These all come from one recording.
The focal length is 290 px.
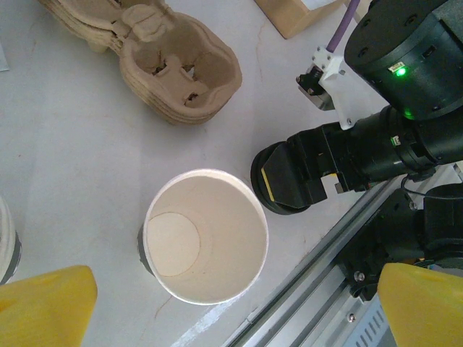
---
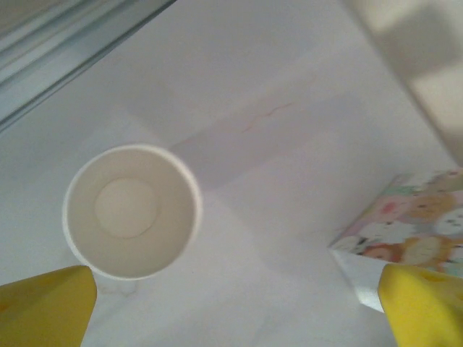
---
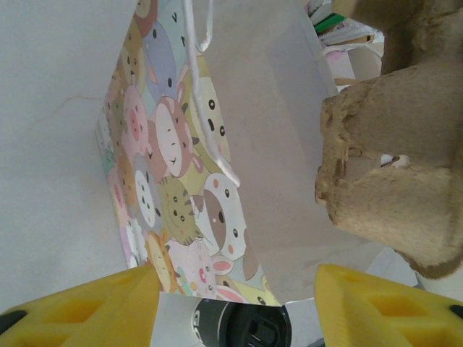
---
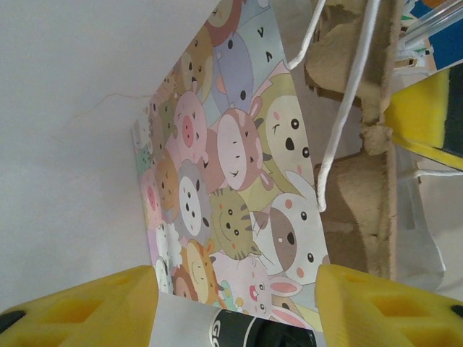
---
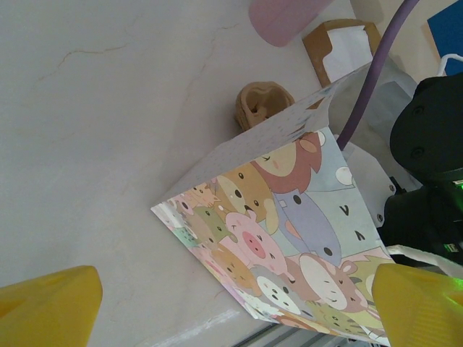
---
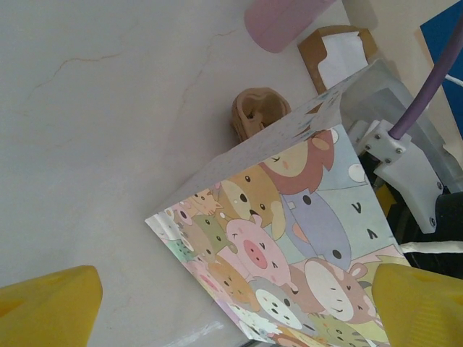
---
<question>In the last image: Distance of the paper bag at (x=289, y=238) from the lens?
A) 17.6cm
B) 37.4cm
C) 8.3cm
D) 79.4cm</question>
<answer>A) 17.6cm</answer>
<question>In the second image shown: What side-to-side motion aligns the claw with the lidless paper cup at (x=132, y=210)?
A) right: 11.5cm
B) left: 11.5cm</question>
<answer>B) left: 11.5cm</answer>
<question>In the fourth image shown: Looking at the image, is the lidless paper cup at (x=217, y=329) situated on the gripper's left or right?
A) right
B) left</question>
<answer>B) left</answer>
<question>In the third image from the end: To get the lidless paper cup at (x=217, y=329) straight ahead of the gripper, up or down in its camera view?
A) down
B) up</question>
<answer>A) down</answer>
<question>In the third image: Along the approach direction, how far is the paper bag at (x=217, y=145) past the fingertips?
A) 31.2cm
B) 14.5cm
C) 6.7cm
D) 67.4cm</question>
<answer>C) 6.7cm</answer>
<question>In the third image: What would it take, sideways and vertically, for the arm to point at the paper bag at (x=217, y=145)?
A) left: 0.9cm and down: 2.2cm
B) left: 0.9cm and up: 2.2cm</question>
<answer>B) left: 0.9cm and up: 2.2cm</answer>
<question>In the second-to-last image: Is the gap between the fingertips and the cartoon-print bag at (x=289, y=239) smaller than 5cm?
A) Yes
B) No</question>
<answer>B) No</answer>
